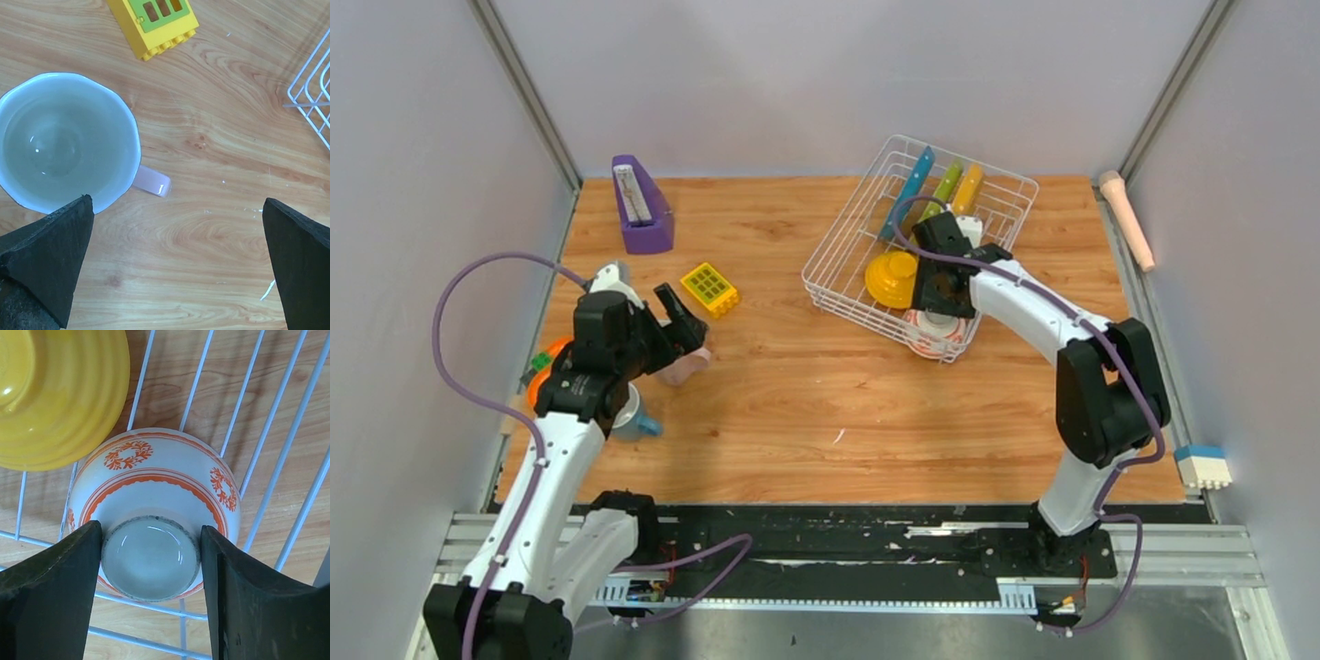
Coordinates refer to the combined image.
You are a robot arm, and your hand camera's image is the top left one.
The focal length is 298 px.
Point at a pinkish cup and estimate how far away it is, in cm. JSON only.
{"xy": [62, 141], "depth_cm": 26.2}
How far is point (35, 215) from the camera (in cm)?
26.1
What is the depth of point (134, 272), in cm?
30.3
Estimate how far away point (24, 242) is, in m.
0.09
